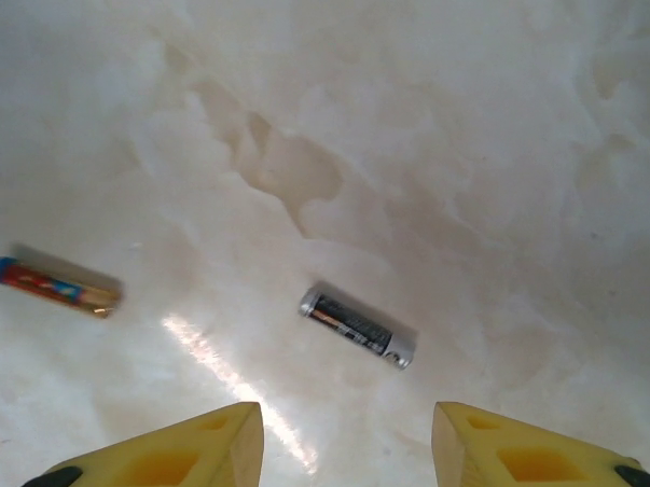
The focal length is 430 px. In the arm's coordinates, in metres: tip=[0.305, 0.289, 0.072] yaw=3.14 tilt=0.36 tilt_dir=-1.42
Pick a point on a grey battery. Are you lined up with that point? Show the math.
Grey battery: at (317, 306)
Spot straight below the gripper: (355, 349)
Offset right in the image ≈ -0.012 m
Offset up in the image ≈ 0.015 m
Image right, in the arm's axes = (cos(yaw), sin(yaw)) = (cos(3.14), sin(3.14)) = (-1.000, 0.002)
Image up, in the arm's axes = (-sin(yaw), cos(yaw)) = (-0.002, -1.000)
Move = offset right * image right + offset up * image up = -0.012 * (-1.000, 0.002) + 0.015 * (-0.002, -1.000) = (0.012, -0.015) m
New position = tip + move = (0.305, 0.289) + (0.012, -0.015) = (0.317, 0.274) m
Distance to move = sqrt(0.012^2 + (-0.015)^2) = 0.019 m
Lined up (within 0.02 m)? 0.019 < 0.02, so yes
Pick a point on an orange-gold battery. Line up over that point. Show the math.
Orange-gold battery: at (99, 302)
Spot straight below the gripper: (355, 349)
Offset right in the image ≈ -0.089 m
Offset up in the image ≈ 0.016 m
Image right, in the arm's axes = (cos(yaw), sin(yaw)) = (cos(3.14), sin(3.14)) = (-1.000, 0.002)
Image up, in the arm's axes = (-sin(yaw), cos(yaw)) = (-0.002, -1.000)
Move = offset right * image right + offset up * image up = -0.089 * (-1.000, 0.002) + 0.016 * (-0.002, -1.000) = (0.089, -0.016) m
New position = tip + move = (0.305, 0.289) + (0.089, -0.016) = (0.394, 0.273) m
Distance to move = sqrt(0.089^2 + (-0.016)^2) = 0.090 m
Lined up before moving (within 0.02 m)? 0.090 >= 0.02, so no
